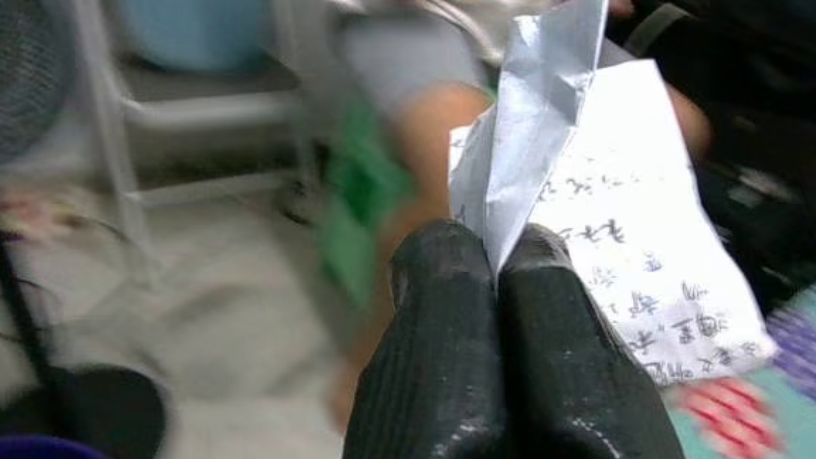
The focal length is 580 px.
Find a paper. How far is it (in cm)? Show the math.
Pixel: (584, 159)
Opposite edges: (514, 43), (659, 383)
Size in the image = sqrt((659 - 514)**2 + (383 - 43)**2) = 370 px
Actual size ~ 7.1 cm
Distance = focal length * actual size / size in the image = 580 * 7.1 / 370 = 11.1 cm
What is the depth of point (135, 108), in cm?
104.6
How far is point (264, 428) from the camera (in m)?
0.971
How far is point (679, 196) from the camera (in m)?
0.121
